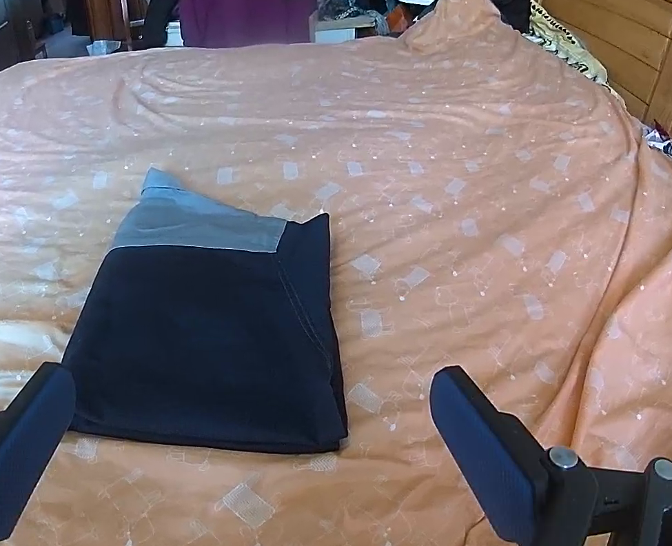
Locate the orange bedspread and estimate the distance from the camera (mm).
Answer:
[464, 236], 539 mm

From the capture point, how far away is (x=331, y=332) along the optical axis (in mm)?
395

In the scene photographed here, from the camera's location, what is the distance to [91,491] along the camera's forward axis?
26.6 centimetres

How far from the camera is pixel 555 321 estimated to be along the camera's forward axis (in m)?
0.45

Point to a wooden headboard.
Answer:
(671, 49)

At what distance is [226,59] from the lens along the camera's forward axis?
101.4 centimetres

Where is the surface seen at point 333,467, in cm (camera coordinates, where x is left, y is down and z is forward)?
(-0.4, 15.6, 31.9)

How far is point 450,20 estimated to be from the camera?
110.4 cm

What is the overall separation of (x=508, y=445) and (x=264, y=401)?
28.4 cm

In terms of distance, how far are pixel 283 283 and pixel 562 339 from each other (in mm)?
323

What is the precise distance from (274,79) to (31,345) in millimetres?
797

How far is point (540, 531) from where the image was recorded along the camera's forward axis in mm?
57

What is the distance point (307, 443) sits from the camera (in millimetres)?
320

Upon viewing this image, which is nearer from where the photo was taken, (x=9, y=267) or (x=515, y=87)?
(x=9, y=267)

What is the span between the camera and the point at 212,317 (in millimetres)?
386

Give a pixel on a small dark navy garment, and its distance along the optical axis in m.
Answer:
(213,332), 0.375 m

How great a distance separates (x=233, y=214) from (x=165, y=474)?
0.34 m

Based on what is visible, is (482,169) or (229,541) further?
(482,169)

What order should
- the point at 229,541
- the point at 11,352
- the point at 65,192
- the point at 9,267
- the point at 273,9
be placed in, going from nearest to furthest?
the point at 229,541, the point at 11,352, the point at 9,267, the point at 65,192, the point at 273,9

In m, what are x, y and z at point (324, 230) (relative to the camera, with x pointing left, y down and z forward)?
(0.013, -0.050, 0.502)
